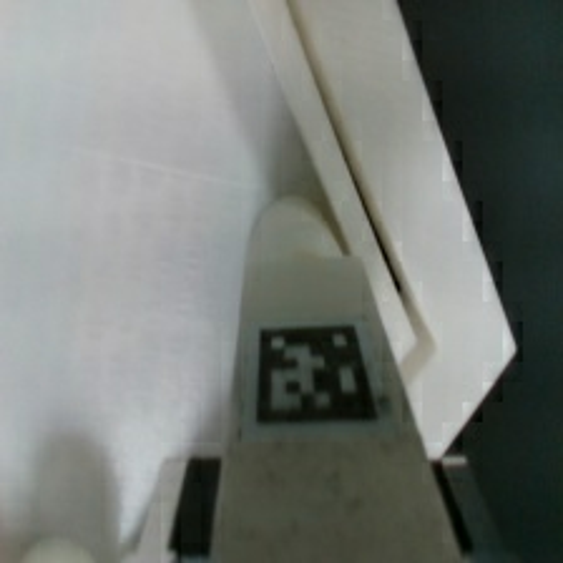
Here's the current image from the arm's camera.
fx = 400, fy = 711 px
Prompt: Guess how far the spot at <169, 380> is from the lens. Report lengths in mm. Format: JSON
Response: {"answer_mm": 142}

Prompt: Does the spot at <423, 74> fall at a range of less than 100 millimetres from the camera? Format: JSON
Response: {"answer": false}

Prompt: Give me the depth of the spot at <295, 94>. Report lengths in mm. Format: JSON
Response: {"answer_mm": 104}

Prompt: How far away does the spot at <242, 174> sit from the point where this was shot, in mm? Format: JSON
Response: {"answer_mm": 131}

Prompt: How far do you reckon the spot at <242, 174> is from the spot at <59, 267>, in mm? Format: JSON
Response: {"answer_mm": 62}

